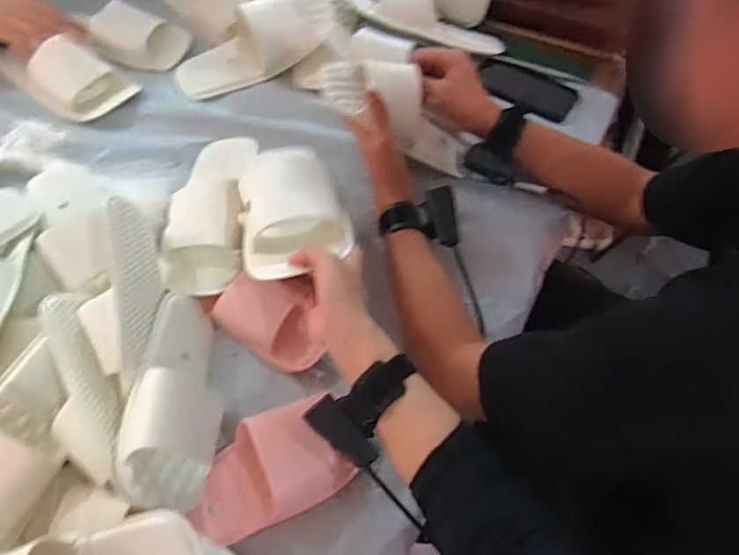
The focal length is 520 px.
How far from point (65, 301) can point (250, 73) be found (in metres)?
0.47

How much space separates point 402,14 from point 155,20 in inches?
14.94

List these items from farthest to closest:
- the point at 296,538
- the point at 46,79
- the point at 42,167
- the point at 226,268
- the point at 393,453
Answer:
1. the point at 46,79
2. the point at 42,167
3. the point at 226,268
4. the point at 296,538
5. the point at 393,453

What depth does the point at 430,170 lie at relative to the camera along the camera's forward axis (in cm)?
68.5

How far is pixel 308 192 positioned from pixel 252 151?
20.2 cm

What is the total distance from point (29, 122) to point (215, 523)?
59.5 cm

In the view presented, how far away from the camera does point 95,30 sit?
77.5cm

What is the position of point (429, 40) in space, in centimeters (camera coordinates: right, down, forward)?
(9.0, -35.8, 82.9)

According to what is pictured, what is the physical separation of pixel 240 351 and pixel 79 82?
0.50 m

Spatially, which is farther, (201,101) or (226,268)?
(201,101)

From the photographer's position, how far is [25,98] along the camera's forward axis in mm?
757

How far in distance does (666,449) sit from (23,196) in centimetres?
71.7

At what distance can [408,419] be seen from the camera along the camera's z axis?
428 mm

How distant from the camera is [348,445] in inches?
17.26

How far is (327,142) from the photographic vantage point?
0.75 meters

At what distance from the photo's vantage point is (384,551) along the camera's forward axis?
0.50m

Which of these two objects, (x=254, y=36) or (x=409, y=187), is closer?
(x=409, y=187)

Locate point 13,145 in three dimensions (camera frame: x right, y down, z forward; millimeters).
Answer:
(-468, -171, 678)

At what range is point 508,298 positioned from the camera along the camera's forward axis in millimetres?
636

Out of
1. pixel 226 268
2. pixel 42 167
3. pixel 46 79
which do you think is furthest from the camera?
pixel 46 79

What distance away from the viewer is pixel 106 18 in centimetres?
78.0

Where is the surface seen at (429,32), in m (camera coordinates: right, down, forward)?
(0.090, -0.371, 0.831)

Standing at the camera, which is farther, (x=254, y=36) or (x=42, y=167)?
(x=254, y=36)
